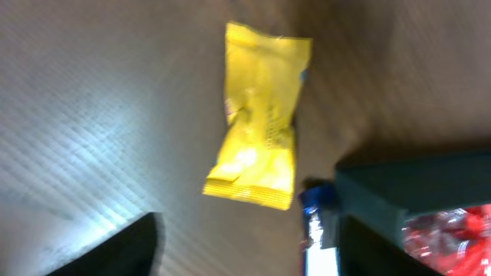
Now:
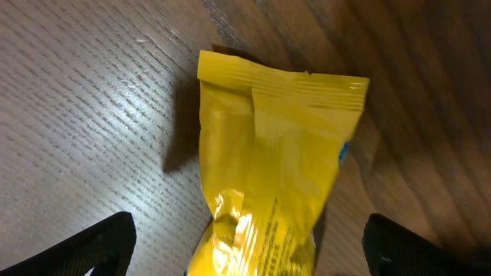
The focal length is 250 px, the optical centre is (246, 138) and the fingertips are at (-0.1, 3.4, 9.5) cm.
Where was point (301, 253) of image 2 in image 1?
[287, 131]
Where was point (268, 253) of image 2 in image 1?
[268, 125]
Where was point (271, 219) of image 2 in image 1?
[268, 103]
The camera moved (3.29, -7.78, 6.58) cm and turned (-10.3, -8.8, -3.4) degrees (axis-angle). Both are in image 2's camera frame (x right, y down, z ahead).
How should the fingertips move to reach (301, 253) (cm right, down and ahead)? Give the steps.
Match in image 1: (287, 131)
Lens distortion: small
Corrected for the turn = (287, 131) rotated by (10.3, 8.8, 3.4) degrees = (331, 88)
Disparity in y = 88 − 253 = -165 px
Pixels from centre = 88 − 138 = -50 px
Depth = (focal length × move down − pixels from centre × move ahead) ÷ disparity = (250 × (-7.78) − (-50) × 6.58) ÷ (-165) = (-1945 − (-329)) ÷ (-165) = -1616 ÷ (-165) = 9.8 cm
Right of the camera = (x − centre x) × depth ÷ focal length = (301 − 246) × 9.8 ÷ 250 = 2.2 cm
Down from the camera = (y − centre y) × depth ÷ focal length = (253 − 138) × 9.8 ÷ 250 = 4.5 cm
Offset = (right, down, depth) − fingertips = (2.2, 4.5, 9.8) − (-0.1, 3.4, 9.5) = (2.3, 1.1, 0.3) cm
Between the fingers? maybe
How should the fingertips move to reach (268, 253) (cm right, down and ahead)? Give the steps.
Match in image 1: (268, 125)
Lens distortion: small
Corrected for the turn = (268, 125) rotated by (10.3, 8.8, 3.4) degrees = (311, 81)
Disparity in y = 81 − 253 = -172 px
Pixels from centre = 81 − 138 = -57 px
Depth = (focal length × move down − pixels from centre × move ahead) ÷ disparity = (250 × (-7.78) − (-57) × 6.58) ÷ (-172) = (-1945 − (-375.06)) ÷ (-172) = -1569.94 ÷ (-172) = 9.1 cm
Right of the camera = (x − centre x) × depth ÷ focal length = (268 − 246) × 9.1 ÷ 250 = 0.8 cm
Down from the camera = (y − centre y) × depth ÷ focal length = (253 − 138) × 9.1 ÷ 250 = 4.2 cm
Offset = (right, down, depth) − fingertips = (0.8, 4.2, 9.1) − (-0.1, 3.4, 9.5) = (0.9, 0.8, -0.4) cm
Between the fingers? yes
